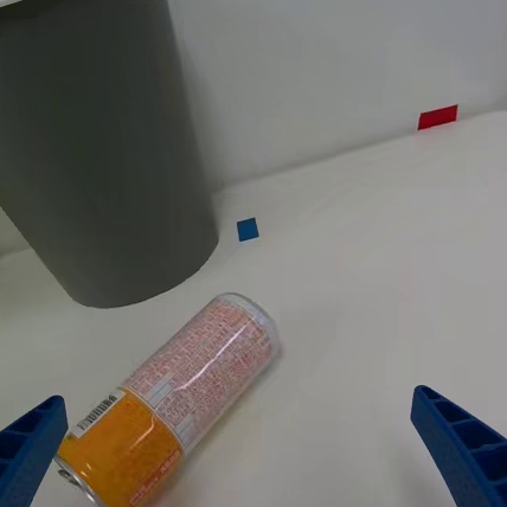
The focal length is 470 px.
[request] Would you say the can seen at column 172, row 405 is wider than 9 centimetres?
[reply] Nope
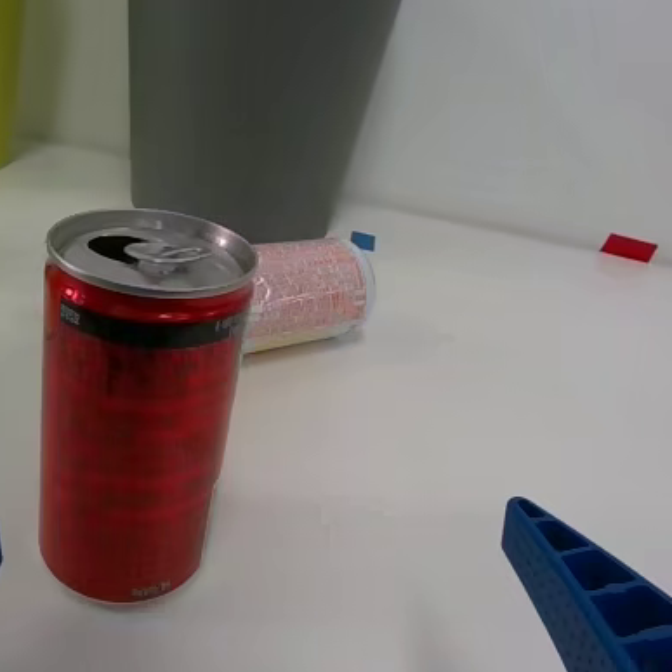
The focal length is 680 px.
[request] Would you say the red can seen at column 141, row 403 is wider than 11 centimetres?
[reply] Nope
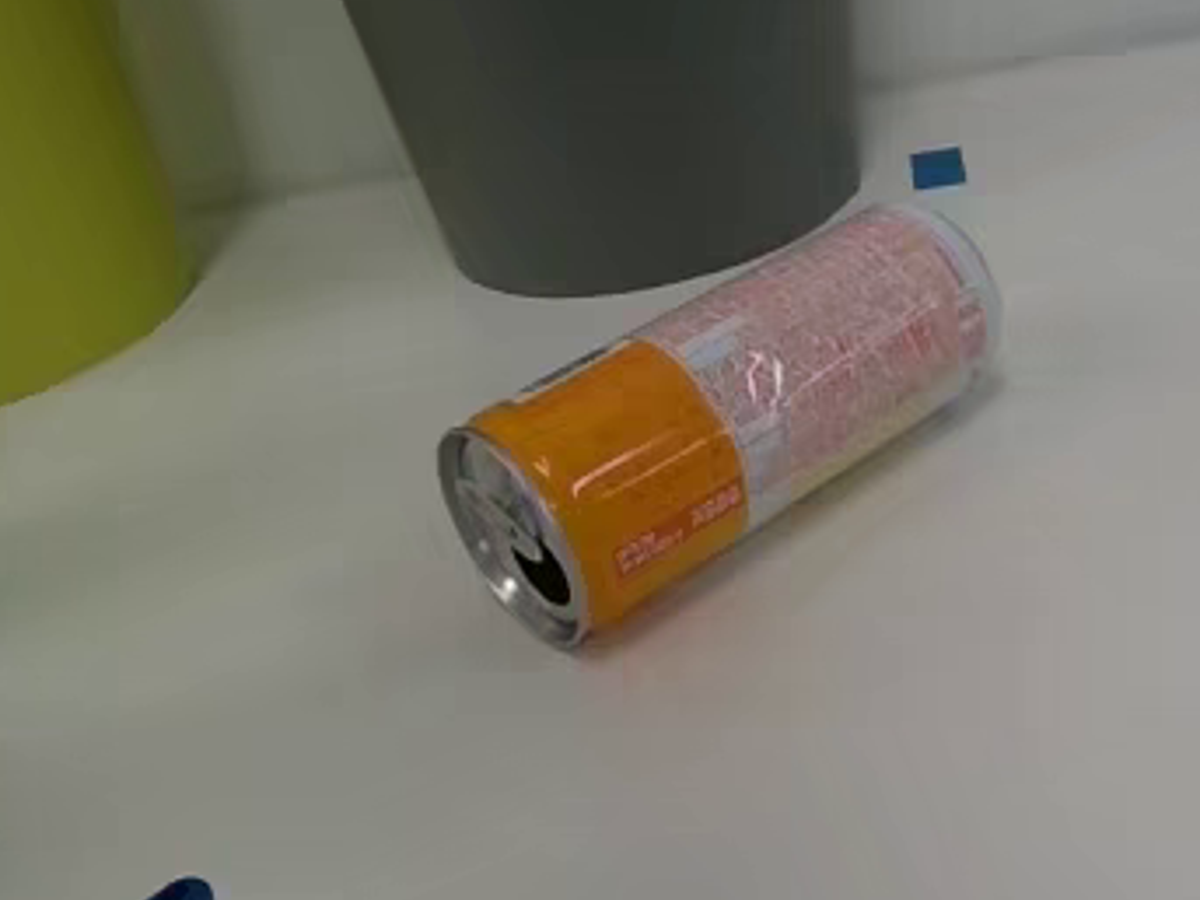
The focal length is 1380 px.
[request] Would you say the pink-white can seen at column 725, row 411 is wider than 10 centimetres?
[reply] Nope
